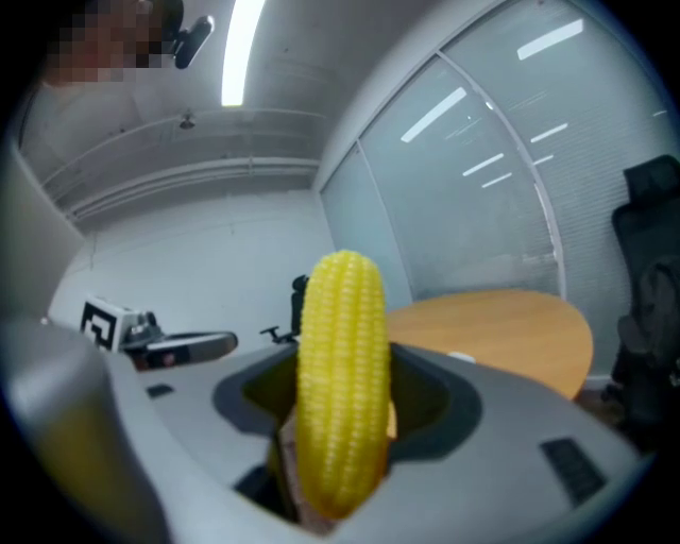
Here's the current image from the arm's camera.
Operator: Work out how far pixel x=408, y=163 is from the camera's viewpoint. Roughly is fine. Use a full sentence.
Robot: The camera sees pixel x=408, y=163 at a depth of 104 centimetres.
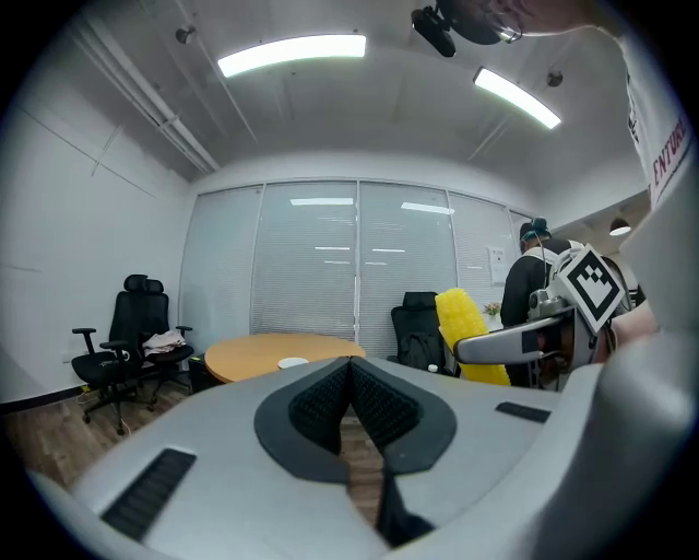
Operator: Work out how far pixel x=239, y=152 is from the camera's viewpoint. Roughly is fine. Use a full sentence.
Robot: The camera sees pixel x=239, y=152 at a depth of 172 centimetres.
